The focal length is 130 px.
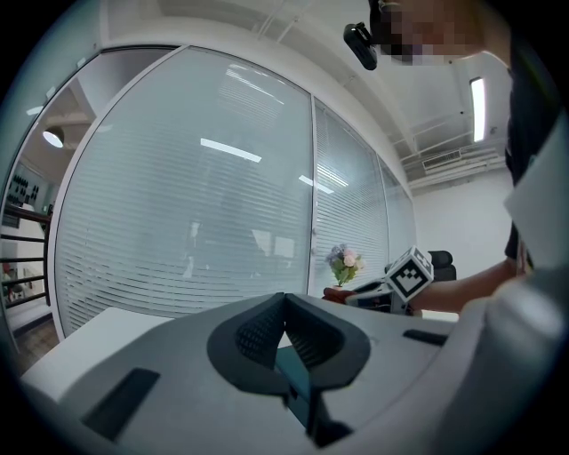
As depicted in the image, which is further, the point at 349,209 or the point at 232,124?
the point at 349,209

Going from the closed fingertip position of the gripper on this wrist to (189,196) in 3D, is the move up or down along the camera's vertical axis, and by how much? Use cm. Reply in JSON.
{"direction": "up", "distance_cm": 16.0}

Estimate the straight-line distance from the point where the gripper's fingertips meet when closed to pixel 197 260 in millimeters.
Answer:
428

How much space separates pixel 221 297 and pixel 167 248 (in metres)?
0.253

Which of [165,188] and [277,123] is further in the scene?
[277,123]

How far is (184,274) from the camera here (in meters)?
0.377

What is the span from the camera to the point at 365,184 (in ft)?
3.529

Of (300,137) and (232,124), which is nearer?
(232,124)

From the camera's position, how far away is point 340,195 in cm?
83.8

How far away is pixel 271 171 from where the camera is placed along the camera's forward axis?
585mm

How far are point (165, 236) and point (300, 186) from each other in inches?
23.89

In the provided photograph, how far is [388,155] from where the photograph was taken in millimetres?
1812

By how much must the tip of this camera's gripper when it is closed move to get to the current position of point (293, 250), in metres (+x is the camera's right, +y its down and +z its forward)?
(0.034, 0.052, 0.486)

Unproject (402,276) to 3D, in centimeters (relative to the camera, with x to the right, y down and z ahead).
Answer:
(20.4, 8.7, 18.1)

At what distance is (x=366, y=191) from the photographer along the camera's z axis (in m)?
1.063

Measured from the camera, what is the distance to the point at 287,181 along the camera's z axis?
62.2cm

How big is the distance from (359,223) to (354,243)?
172mm

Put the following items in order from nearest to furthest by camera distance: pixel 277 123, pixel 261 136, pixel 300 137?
pixel 261 136, pixel 277 123, pixel 300 137

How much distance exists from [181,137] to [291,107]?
70.9 cm

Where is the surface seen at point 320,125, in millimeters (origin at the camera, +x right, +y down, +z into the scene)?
(273, -768, 857)

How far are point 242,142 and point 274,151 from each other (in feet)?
0.521

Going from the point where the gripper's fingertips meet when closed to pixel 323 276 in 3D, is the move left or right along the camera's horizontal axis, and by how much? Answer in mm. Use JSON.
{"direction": "right", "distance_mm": 195}

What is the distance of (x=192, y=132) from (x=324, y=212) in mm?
737

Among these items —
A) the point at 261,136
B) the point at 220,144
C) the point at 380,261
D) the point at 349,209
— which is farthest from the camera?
the point at 380,261

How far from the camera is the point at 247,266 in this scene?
0.489 meters

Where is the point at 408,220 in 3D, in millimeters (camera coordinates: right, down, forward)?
(2233, -110, 1907)

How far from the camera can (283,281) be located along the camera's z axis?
21.79 inches
